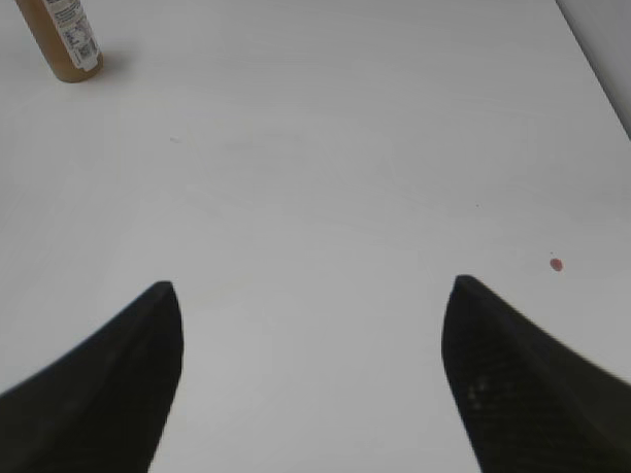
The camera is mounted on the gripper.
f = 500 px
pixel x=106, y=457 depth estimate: 8 centimetres.
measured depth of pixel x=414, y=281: 37 centimetres.
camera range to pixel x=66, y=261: 39 centimetres.
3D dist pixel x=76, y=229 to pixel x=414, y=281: 27 centimetres.
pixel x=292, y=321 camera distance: 35 centimetres.
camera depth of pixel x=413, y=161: 43 centimetres.
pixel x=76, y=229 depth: 40 centimetres.
